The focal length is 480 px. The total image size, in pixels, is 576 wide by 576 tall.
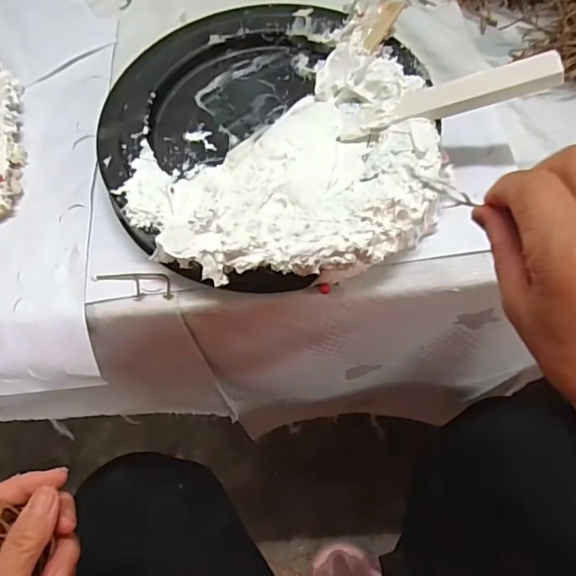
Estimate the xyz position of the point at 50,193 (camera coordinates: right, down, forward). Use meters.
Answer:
(-0.208, -0.083, 0.422)

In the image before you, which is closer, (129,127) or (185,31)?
(129,127)

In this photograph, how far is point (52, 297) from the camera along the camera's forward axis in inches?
14.88

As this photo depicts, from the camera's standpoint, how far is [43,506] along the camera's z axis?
0.28 metres

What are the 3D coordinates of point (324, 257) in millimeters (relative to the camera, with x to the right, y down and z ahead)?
(26, -21, 333)

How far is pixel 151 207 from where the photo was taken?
358mm

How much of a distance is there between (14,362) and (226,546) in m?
0.28

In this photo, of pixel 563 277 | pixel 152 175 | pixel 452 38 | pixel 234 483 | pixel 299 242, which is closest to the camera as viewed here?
pixel 563 277

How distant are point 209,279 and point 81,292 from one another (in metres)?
0.11

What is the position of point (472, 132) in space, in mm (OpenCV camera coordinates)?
(163, -136, 423)

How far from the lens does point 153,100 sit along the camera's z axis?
16.40 inches

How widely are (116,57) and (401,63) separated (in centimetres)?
28.6

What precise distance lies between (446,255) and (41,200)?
13.64 inches

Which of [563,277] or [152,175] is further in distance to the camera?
[152,175]

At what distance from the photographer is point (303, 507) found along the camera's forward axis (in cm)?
95.4

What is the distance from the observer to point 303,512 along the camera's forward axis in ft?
3.12

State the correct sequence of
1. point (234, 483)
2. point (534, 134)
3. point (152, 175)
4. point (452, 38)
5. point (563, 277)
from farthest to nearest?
point (234, 483) > point (452, 38) > point (534, 134) > point (152, 175) > point (563, 277)

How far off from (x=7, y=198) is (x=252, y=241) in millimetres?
235

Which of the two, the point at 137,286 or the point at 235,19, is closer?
the point at 137,286

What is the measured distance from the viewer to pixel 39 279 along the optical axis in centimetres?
38.5

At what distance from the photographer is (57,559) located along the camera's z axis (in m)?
0.28

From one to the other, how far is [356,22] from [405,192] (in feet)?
0.56

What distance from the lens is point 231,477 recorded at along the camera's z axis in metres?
1.00
